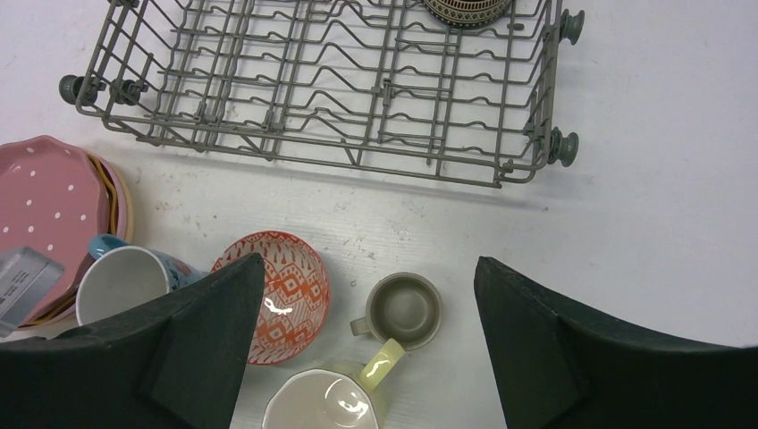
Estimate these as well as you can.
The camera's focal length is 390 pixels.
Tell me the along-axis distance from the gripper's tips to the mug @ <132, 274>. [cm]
9.9
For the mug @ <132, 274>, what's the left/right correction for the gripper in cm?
21.6 left
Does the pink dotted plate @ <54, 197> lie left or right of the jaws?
left
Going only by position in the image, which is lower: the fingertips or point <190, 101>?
the fingertips
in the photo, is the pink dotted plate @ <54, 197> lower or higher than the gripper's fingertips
higher
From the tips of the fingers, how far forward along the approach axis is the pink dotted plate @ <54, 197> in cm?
18.9
